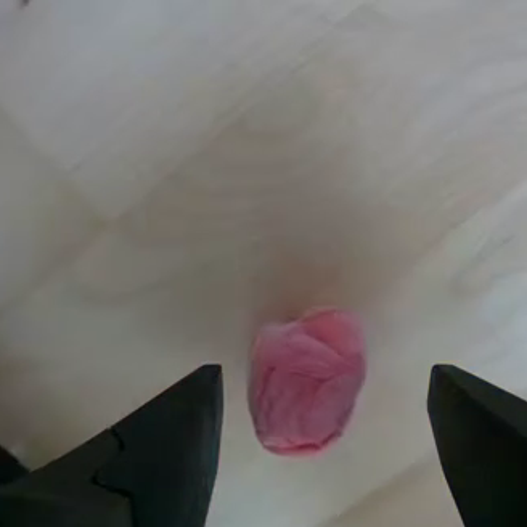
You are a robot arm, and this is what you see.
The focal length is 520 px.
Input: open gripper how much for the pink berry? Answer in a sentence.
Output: It measures about 2.2 cm.
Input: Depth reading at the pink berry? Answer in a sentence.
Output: That's 9.9 cm.
